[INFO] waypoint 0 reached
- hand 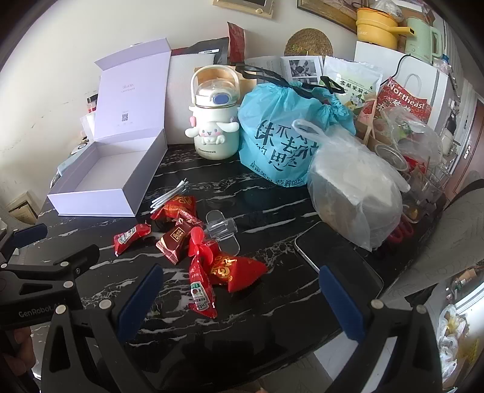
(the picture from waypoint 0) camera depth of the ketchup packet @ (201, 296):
0.180 m
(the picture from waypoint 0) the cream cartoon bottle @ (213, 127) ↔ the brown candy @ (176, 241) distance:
0.207 m
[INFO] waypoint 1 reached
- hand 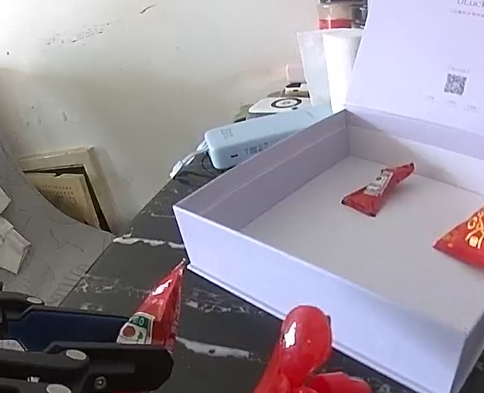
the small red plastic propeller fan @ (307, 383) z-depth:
0.109 m
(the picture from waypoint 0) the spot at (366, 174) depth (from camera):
0.205 m
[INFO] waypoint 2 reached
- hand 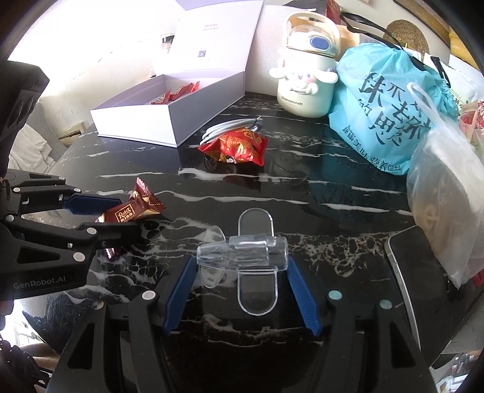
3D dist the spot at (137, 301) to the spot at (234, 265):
0.061 m
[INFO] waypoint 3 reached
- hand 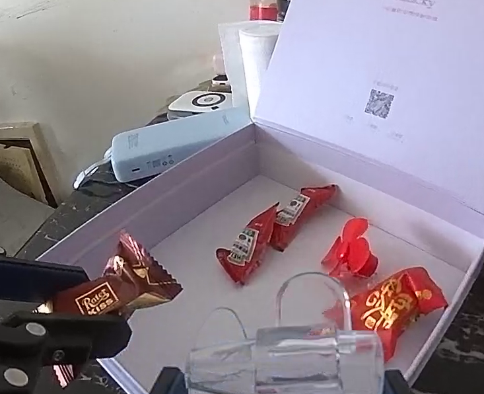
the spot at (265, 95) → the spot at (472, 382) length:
0.280 m
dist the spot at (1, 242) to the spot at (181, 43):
0.580 m
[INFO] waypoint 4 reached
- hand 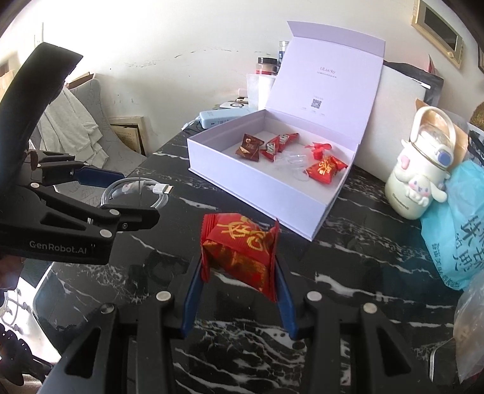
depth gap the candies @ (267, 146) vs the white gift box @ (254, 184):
0.110 m
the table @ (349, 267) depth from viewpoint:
0.198 m
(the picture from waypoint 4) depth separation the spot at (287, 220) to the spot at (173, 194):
0.041 m
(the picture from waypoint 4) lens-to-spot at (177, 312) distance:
0.064 m
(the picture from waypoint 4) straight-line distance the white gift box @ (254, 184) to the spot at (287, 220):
0.060 m
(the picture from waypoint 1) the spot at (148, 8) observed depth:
0.726 m
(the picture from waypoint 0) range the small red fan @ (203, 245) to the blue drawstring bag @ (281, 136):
0.186 m
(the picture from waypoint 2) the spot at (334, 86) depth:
0.225 m
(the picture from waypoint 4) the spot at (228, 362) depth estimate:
0.124 m
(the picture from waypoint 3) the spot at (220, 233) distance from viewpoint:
0.330 m
